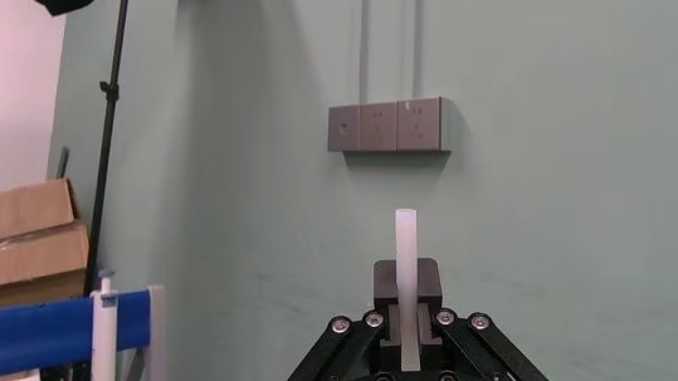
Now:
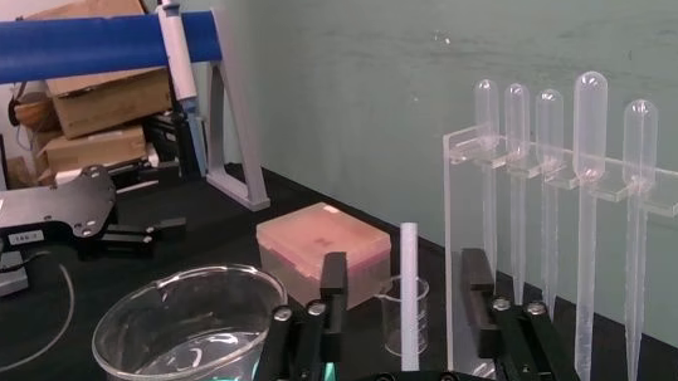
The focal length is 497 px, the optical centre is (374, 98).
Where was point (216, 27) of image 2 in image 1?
[151, 307]
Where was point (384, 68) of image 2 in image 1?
[313, 329]
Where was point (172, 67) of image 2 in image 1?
[95, 363]
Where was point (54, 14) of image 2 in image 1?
out of view
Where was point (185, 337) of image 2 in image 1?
out of view
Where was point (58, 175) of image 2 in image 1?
out of view
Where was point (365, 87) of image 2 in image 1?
[291, 344]
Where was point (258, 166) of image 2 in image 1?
out of view
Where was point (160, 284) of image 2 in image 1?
out of view
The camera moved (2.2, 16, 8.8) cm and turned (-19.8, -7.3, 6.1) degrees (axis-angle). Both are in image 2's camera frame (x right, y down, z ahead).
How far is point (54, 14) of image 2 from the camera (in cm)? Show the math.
Same point in image 1: out of view, so can't triangulate
Depth ~ 157.5 cm
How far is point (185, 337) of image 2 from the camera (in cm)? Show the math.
Same point in image 1: out of view, so can't triangulate
Depth ~ 29.2 cm
